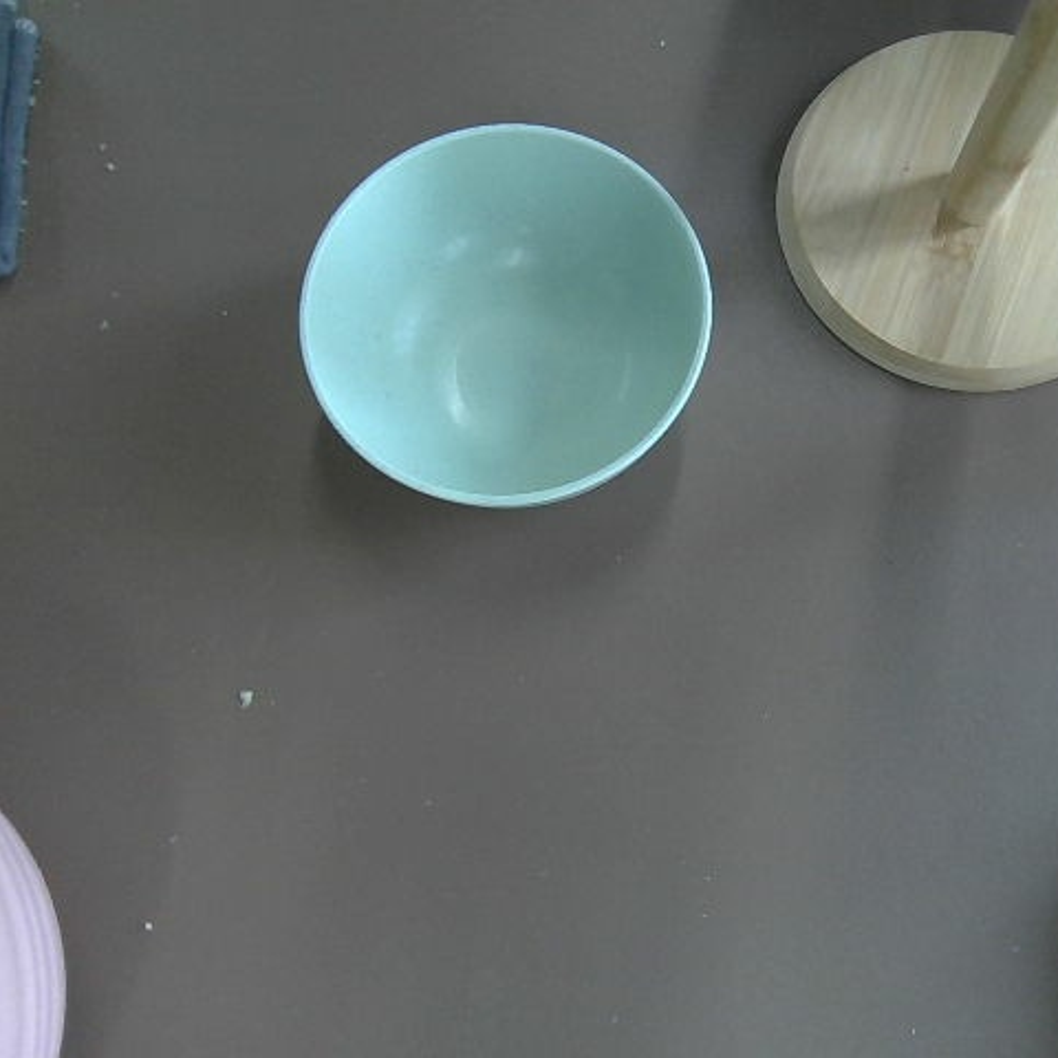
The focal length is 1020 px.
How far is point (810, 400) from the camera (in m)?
0.386
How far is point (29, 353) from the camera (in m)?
0.390
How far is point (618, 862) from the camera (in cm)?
34.9
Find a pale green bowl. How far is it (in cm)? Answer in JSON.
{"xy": [508, 292], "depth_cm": 38.2}
